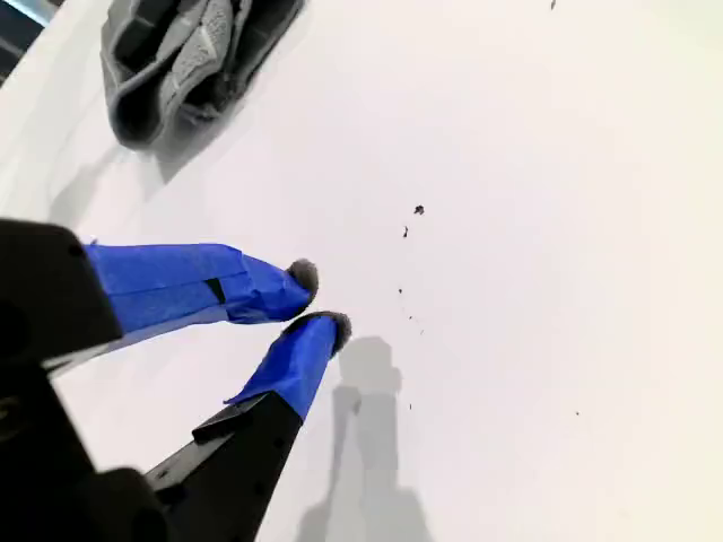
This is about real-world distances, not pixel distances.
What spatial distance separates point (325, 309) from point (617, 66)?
0.114m

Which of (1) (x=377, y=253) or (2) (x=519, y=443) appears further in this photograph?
(1) (x=377, y=253)

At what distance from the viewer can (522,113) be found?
15.4 centimetres

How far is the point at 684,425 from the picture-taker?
105mm

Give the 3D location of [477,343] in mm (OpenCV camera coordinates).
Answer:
(30, 20, 138)

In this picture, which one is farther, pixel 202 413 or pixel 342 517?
pixel 202 413

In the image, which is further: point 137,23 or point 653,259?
point 137,23

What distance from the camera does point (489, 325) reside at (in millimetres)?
138

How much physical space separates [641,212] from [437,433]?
2.97 inches

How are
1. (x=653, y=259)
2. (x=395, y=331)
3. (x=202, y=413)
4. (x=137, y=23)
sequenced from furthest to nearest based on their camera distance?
(x=137, y=23) → (x=202, y=413) → (x=395, y=331) → (x=653, y=259)

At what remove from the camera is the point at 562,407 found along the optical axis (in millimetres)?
120

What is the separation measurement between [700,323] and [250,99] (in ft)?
0.712

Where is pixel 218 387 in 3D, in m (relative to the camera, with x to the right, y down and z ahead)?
(-0.056, 0.045, 0.195)

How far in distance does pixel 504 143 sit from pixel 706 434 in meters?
0.092

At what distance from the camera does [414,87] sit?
0.607 ft

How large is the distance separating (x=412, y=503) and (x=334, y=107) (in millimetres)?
150

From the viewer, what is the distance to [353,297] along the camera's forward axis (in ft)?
0.558

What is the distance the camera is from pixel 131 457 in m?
0.212

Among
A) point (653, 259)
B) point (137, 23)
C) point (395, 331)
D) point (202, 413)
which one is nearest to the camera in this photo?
point (653, 259)

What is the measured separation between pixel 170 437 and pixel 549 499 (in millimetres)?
148

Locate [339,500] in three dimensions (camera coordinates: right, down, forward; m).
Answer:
(-0.008, 0.067, 0.148)

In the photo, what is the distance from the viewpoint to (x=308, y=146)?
0.212 m

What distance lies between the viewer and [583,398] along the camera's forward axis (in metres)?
0.118
